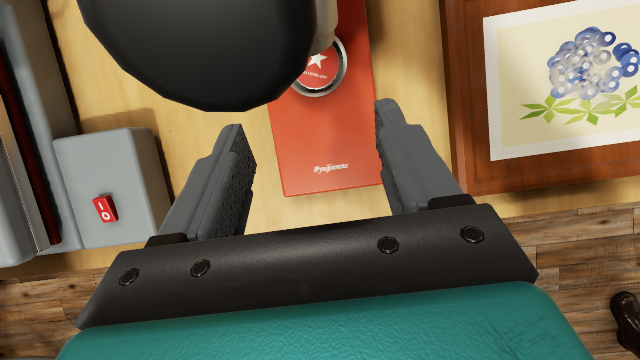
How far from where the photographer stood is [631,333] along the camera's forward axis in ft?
4.101

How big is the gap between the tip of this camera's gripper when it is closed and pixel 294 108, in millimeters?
196

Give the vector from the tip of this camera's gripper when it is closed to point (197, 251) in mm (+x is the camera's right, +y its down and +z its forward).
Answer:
(-25, 42, -82)

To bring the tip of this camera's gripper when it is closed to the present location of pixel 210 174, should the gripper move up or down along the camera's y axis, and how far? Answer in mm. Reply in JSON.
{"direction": "down", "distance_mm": 22}

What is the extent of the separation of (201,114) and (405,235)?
1.176 feet

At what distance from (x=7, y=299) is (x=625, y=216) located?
120.12 inches

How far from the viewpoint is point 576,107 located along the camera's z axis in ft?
1.049

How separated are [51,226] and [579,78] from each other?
63.6 cm

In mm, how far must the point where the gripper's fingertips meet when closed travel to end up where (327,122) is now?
191

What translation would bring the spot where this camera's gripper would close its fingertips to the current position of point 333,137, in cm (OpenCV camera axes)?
(2.1, -2.7, 18.7)

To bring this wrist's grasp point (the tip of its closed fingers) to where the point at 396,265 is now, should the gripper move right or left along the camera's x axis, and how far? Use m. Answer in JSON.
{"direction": "right", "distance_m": 0.020}

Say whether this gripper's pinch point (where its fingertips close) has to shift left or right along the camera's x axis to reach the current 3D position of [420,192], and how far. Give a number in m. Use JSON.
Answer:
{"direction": "right", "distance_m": 0.036}

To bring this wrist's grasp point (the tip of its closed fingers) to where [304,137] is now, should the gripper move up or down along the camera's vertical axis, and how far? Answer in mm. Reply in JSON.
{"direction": "up", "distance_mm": 27}

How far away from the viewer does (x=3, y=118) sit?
304mm

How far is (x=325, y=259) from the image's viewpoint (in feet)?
0.201

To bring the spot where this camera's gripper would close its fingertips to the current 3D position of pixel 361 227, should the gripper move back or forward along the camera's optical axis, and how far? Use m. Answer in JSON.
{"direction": "back", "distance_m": 0.085}

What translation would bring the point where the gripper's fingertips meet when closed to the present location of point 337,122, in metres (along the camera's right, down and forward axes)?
(0.026, -0.044, 0.184)

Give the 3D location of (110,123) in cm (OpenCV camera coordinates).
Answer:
(-27.7, -7.5, 37.2)

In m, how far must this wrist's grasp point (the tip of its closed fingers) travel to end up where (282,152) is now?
0.199

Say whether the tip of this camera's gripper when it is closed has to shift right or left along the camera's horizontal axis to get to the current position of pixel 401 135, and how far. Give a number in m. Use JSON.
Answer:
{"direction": "right", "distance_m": 0.037}
